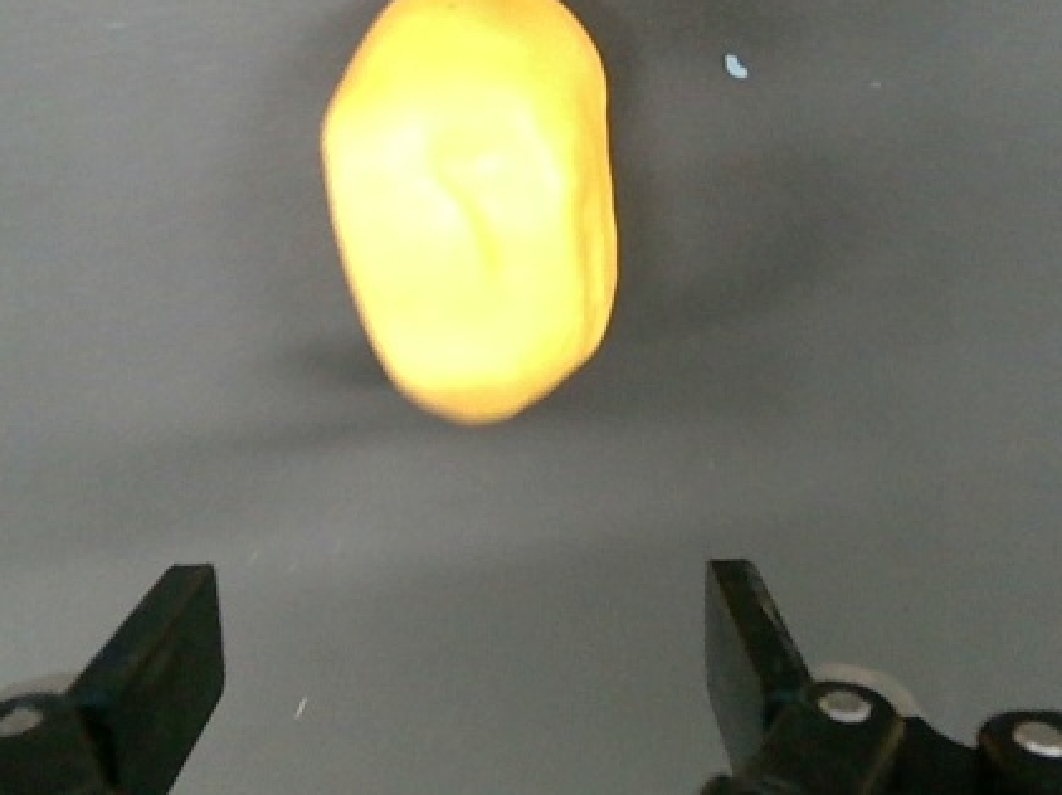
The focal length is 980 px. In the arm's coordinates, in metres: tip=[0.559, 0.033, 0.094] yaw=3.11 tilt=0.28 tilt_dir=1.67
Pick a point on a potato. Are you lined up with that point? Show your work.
Potato: at (466, 192)
Going straight down, the gripper lands at: (471, 372)
Offset right in the picture ≈ 0.003 m
Offset up in the picture ≈ 0.066 m
Picture right, in the arm's axes = (cos(yaw), sin(yaw)) = (cos(3.11), sin(3.11)) = (-1.000, 0.032)
Picture up, in the arm's axes = (-sin(yaw), cos(yaw)) = (-0.032, -1.000)
Move = offset right · picture right + offset up · picture up = 0.003 · (-1.000, 0.032) + 0.066 · (-0.032, -1.000) = (-0.005, -0.066) m
New position = tip + move = (0.559, 0.033) + (-0.005, -0.066) = (0.554, -0.033) m
Length of the move = √((-0.005)² + (-0.066)²) = 0.066 m
Lined up (within 0.02 m)? 0.066 ≥ 0.02, so no
